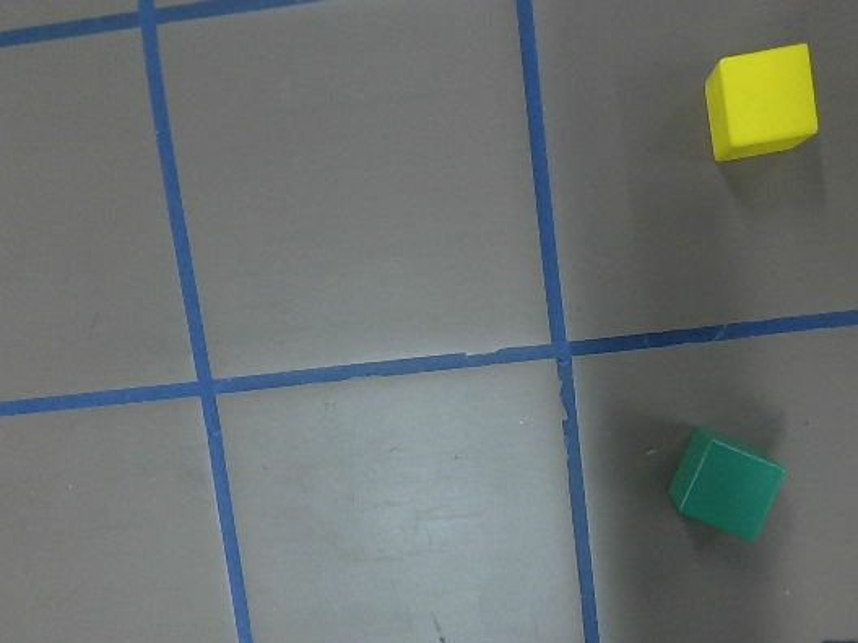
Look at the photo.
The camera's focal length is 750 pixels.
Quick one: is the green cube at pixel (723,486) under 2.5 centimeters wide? Nope.
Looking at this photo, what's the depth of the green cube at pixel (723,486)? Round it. 45 centimeters.
